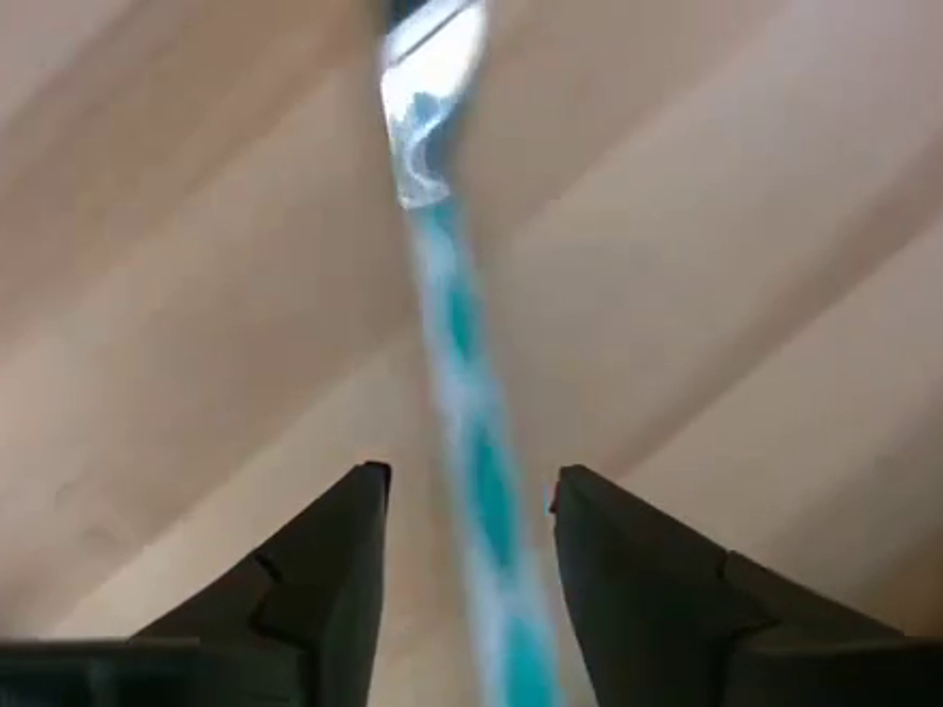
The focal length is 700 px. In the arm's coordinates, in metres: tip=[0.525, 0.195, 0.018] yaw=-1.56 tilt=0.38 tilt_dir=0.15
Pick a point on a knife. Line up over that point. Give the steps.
Knife: at (456, 344)
Going straight down, the gripper lands at: (484, 485)
Error right in the image ≈ -0.005 m
Error up in the image ≈ 0.026 m
Image right, in the arm's axes = (cos(yaw), sin(yaw)) = (cos(-1.56), sin(-1.56)) = (0.011, -1.000)
Image up, in the arm's axes = (-sin(yaw), cos(yaw)) = (1.000, 0.011)
Move = error right · image right + error up · image up = -0.005 · (0.011, -1.000) + 0.026 · (1.000, 0.011) = (0.026, 0.005) m
Target = tip + move = (0.525, 0.195) + (0.026, 0.005) = (0.551, 0.200) m
Length of the move = √(0.026² + 0.005²) = 0.026 m
Already lined up (within 0.02 m)? 0.026 ≥ 0.02, so no
